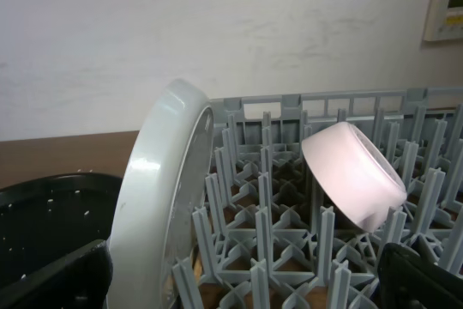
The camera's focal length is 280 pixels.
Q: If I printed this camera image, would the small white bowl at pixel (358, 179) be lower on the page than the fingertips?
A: no
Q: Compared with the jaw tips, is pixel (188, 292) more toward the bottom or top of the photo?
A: bottom
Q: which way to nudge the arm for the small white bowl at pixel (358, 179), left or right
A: right
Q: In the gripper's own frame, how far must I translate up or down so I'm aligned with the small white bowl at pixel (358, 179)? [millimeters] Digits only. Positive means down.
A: 57
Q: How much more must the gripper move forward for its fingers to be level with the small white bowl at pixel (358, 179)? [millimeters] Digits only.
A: 151
